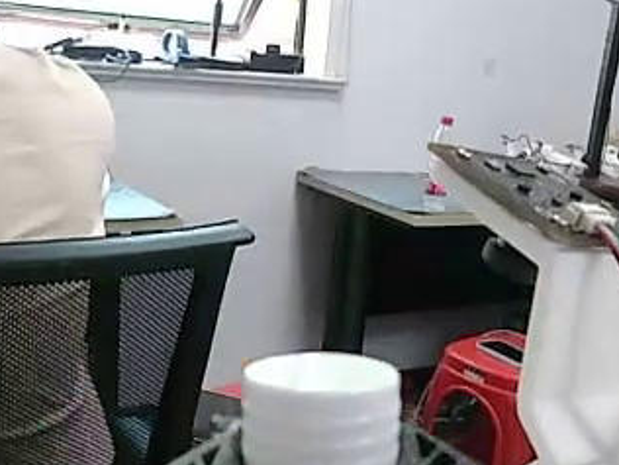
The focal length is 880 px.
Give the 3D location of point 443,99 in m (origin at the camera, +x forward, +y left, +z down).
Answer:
(2.614, -0.394, -0.389)

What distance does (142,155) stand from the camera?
2.272 meters

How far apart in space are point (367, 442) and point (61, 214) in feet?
2.155

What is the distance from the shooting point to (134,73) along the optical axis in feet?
7.314

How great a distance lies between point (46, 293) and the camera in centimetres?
64.1

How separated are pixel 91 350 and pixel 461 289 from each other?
1.926m

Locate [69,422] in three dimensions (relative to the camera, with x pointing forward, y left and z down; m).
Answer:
(0.715, 0.195, 0.155)

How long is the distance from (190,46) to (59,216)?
5.488 ft

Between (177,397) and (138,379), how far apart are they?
3.8 cm

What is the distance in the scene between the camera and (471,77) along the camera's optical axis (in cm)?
263.7

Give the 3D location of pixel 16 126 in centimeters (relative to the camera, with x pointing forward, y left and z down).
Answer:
(71.0, 23.1, -8.3)

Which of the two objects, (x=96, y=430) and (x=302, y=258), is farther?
(x=302, y=258)

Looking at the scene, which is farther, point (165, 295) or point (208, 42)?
point (208, 42)

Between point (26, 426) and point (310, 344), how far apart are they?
188.9 cm

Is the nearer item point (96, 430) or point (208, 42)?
point (96, 430)

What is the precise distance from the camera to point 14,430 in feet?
2.236

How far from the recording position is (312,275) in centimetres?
253.0

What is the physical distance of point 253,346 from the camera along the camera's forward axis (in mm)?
2474

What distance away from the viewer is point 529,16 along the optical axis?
2.679 m

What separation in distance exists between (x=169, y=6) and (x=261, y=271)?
735 millimetres

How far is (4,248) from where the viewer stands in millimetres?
597
